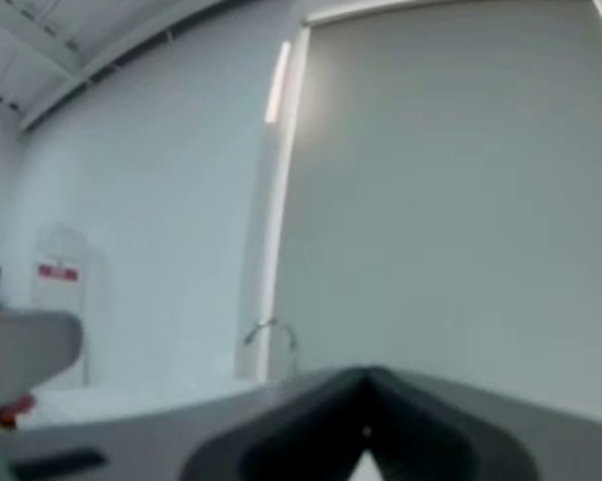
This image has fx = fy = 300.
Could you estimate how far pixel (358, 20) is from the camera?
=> 128 cm
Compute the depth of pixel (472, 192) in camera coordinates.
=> 88 cm
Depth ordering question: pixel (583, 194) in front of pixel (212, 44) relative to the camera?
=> yes
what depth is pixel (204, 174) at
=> 126 cm
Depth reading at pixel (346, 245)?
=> 106 cm
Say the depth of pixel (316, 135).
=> 124 cm
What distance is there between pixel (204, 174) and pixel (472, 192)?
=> 107 cm
